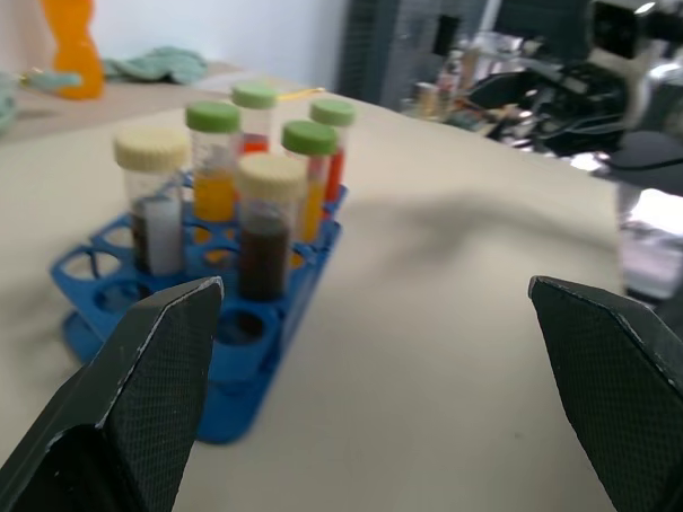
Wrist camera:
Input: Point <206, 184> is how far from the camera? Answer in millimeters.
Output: About 298 millimeters.
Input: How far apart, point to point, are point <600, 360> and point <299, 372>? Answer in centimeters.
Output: ~19.9 centimeters
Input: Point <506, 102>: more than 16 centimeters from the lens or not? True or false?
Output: true
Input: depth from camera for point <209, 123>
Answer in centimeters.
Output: The depth is 27.8 centimeters.
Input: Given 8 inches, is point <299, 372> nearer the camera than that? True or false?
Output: false
